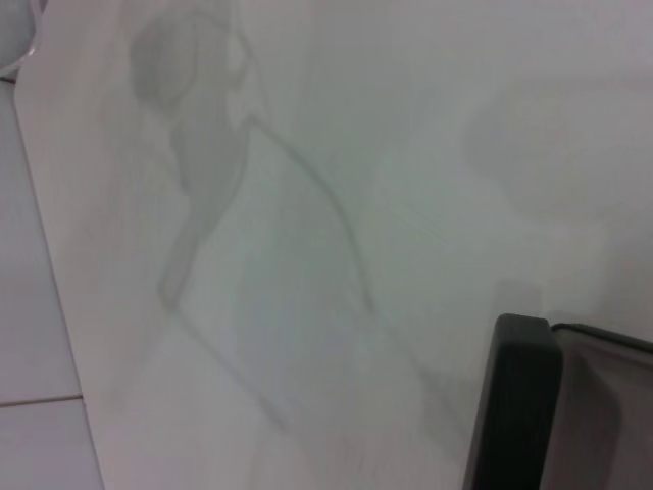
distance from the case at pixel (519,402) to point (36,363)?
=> 16.1 inches.
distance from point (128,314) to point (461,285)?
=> 10.7 inches.
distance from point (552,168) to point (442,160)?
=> 1.9 inches.
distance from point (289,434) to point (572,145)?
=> 7.7 inches.
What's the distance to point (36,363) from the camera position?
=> 18.8 inches.
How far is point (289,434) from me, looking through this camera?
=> 12.7 inches.
